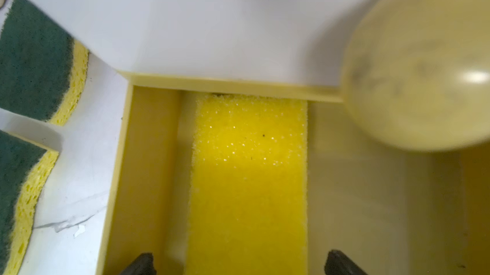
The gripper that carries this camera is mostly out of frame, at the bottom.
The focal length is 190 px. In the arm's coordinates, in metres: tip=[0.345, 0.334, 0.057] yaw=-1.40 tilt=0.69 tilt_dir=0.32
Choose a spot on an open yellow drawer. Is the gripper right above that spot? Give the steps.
Open yellow drawer: at (141, 162)
Spot straight below the gripper: (242, 255)
Error right in the image ≈ -0.052 m
Error up in the image ≈ 0.046 m
Image right, in the arm's axes = (cos(yaw), sin(yaw)) = (cos(-1.40), sin(-1.40)) = (0.170, -0.985)
Image up, in the arm's axes = (-sin(yaw), cos(yaw)) = (0.985, 0.170)
Move = error right * image right + error up * image up = -0.052 * (0.170, -0.985) + 0.046 * (0.985, 0.170) = (0.036, 0.059) m
New position = tip + move = (0.345, 0.334) + (0.036, 0.059) = (0.381, 0.393) m
Distance to move = sqrt(0.036^2 + 0.059^2) = 0.069 m
Lined up (within 0.02 m)? 0.069 >= 0.02, so no
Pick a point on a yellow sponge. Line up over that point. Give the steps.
Yellow sponge: at (249, 198)
Spot straight below the gripper: (242, 255)
Error right in the image ≈ 0.004 m
Error up in the image ≈ 0.029 m
Image right, in the arm's axes = (cos(yaw), sin(yaw)) = (cos(-1.40), sin(-1.40)) = (0.170, -0.985)
Image up, in the arm's axes = (-sin(yaw), cos(yaw)) = (0.985, 0.170)
Move = error right * image right + error up * image up = 0.004 * (0.170, -0.985) + 0.029 * (0.985, 0.170) = (0.029, 0.001) m
New position = tip + move = (0.345, 0.334) + (0.029, 0.001) = (0.374, 0.335) m
Distance to move = sqrt(0.029^2 + 0.001^2) = 0.029 m
Lined up to begin with (within 0.02 m)? 0.029 >= 0.02, so no
